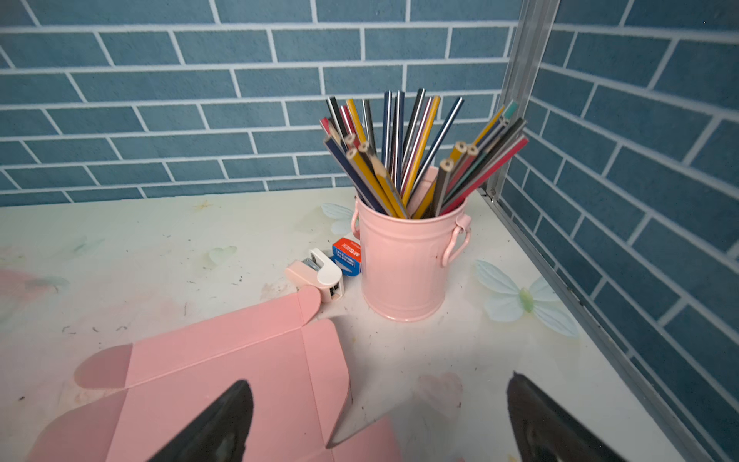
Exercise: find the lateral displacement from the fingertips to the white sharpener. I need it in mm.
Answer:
left by 54 mm
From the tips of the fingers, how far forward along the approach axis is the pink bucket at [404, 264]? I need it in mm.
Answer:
about 123 mm
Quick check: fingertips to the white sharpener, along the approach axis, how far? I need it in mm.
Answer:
about 165 mm
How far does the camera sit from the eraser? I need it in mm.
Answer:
about 309 mm
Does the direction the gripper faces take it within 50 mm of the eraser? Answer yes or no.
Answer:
no
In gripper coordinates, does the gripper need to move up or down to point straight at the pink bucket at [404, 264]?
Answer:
down
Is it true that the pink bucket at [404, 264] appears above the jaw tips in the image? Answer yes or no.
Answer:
yes
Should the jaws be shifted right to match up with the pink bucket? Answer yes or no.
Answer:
yes
